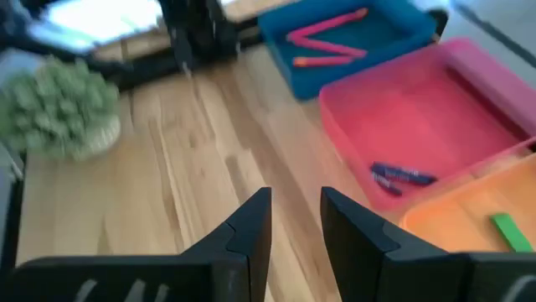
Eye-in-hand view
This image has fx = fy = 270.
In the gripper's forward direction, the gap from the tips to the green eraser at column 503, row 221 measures 0.185 m.
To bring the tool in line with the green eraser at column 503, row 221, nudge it right.
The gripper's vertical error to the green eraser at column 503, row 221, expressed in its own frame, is 0.142 m down.
